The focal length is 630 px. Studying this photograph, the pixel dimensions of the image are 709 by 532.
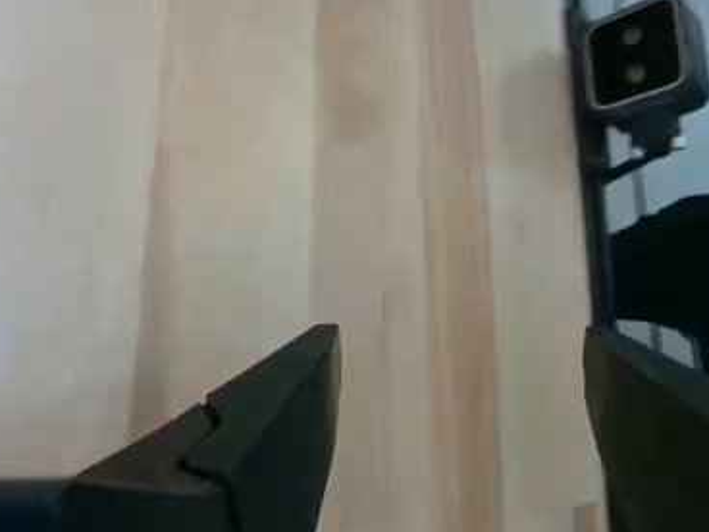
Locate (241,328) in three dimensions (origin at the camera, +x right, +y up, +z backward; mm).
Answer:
(-28, -16, -163)

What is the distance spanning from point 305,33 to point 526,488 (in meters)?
0.17

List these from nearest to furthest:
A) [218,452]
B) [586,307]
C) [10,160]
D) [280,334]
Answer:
[218,452] < [10,160] < [280,334] < [586,307]

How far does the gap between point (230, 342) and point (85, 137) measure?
59 mm

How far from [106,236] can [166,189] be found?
1.9 centimetres

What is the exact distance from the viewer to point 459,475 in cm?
20.1

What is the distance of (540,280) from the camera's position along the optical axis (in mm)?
243

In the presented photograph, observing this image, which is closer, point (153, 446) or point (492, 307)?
point (153, 446)

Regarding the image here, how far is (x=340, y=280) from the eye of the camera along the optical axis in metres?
0.18

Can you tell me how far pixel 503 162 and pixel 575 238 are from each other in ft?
0.17

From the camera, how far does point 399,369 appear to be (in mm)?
193

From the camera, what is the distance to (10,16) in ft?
0.46

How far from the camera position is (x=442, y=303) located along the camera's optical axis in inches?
8.20

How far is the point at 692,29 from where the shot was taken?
0.805 ft

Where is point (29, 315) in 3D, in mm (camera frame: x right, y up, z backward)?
(-67, -10, -135)

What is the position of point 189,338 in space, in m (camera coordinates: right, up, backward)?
(-0.039, -0.017, -0.155)

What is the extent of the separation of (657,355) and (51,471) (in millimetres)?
119

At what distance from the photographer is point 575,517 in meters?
0.23

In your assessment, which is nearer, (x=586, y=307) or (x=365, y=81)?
(x=365, y=81)

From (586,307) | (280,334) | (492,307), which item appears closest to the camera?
(280,334)

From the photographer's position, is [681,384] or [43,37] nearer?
[681,384]

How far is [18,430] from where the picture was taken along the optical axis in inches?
5.15

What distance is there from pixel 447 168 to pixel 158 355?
0.391 ft
